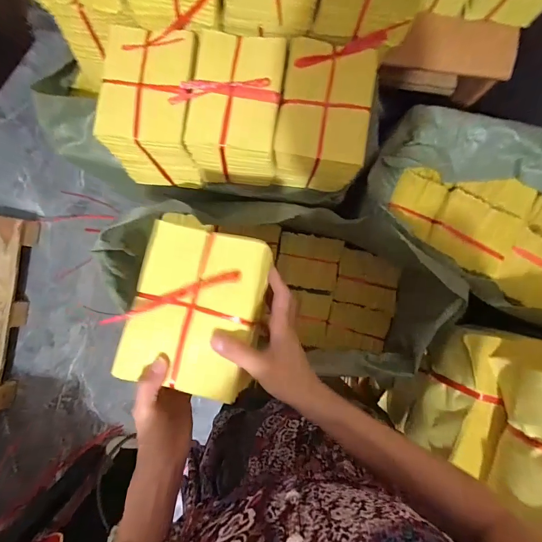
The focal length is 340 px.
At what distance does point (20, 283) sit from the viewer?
1297 millimetres

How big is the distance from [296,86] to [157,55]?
193 millimetres

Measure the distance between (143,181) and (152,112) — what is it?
13.8 centimetres

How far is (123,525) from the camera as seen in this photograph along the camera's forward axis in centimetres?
32.1

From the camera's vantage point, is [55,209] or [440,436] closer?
[440,436]

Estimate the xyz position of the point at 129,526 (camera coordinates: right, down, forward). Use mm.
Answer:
(-135, 244, 321)

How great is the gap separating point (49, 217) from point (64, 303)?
13.51 inches

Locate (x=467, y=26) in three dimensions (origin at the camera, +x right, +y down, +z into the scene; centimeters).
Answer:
(36.8, -45.9, 63.1)

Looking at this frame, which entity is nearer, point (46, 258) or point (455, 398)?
point (455, 398)

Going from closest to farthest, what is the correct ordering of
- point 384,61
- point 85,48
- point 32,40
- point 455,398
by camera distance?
point 85,48
point 455,398
point 384,61
point 32,40

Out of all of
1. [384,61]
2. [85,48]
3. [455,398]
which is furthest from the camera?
[384,61]

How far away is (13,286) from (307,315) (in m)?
1.154

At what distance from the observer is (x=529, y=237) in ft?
1.900

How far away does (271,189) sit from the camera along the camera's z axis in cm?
59.4

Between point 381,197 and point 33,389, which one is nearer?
point 381,197

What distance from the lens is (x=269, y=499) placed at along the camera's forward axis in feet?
0.974

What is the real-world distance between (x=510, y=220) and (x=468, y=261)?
0.318 ft

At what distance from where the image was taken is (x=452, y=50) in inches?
25.73

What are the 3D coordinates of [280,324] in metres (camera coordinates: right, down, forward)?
(0.010, 0.057, 0.356)

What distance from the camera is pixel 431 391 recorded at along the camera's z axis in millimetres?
593

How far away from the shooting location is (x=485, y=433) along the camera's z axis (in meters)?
0.516

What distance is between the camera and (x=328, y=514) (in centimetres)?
26.4

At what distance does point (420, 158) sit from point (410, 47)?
0.285m
